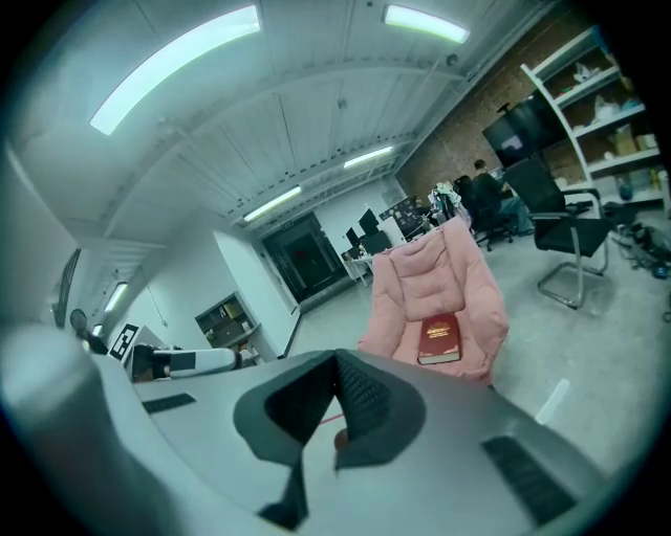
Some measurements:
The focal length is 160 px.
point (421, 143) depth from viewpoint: 2.92 metres
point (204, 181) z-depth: 1.61 metres
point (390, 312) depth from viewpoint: 0.82 metres
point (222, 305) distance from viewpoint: 2.01 metres
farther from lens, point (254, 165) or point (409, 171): point (409, 171)
